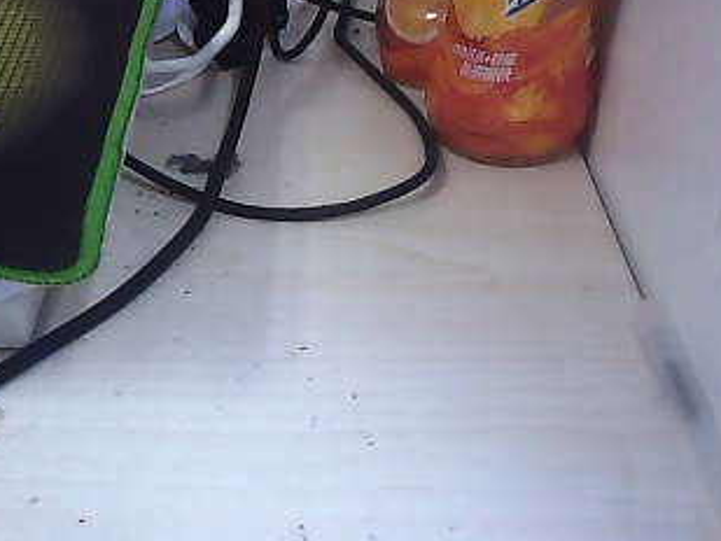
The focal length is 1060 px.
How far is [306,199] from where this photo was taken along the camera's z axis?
42.4cm

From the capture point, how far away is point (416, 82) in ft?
1.615

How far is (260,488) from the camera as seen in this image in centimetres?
29.3

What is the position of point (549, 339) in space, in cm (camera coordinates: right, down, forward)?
(6.2, 2.3, 36.0)

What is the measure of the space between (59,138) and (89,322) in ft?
0.216

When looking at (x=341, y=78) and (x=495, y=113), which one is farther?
(x=341, y=78)

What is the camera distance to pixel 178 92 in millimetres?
490

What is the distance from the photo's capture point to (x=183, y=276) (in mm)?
375

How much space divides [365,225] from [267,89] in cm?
11.9

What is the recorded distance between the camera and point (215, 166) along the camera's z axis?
0.428m

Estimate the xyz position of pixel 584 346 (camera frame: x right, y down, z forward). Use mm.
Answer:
(73, 25, 358)

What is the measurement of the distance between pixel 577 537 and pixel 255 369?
11.0cm

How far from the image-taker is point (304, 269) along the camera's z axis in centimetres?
38.4

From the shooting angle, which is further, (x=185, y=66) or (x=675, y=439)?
(x=185, y=66)

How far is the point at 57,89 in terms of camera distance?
0.338 m

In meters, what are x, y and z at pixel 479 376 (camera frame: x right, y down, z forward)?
(0.038, 0.034, 0.342)

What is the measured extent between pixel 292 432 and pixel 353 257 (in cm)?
9.6

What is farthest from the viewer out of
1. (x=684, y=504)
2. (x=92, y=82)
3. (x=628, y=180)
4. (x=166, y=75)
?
(x=166, y=75)

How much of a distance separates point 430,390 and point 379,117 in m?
0.183

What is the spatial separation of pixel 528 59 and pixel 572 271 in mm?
88

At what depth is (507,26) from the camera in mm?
418

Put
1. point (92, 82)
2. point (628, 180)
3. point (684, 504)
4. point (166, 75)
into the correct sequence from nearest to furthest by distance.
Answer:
point (684, 504), point (92, 82), point (628, 180), point (166, 75)

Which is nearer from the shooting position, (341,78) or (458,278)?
(458,278)
